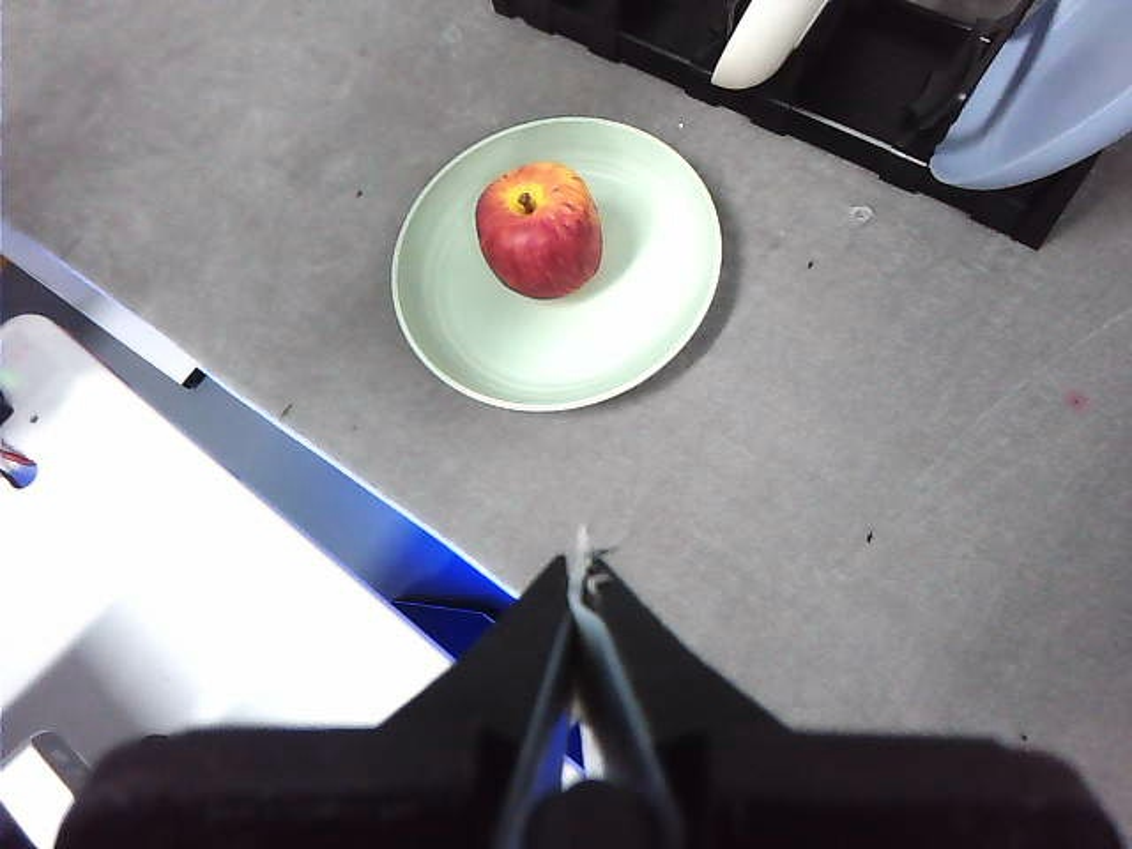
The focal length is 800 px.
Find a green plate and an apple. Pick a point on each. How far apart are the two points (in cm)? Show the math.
Green plate: pixel (655, 292), depth ≈ 47.5 cm
Apple: pixel (540, 229), depth ≈ 42.9 cm
Offset in the image plane ≈ 7.1 cm
Depth offset = 47.5 − 42.9 = 4.6 cm
Distance = √(offset in the image plane² + depth offset²) = √(7.1² + 4.6²) = 8.5 cm
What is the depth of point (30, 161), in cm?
59.3
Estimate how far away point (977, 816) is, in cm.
5.4
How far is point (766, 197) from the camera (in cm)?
49.5
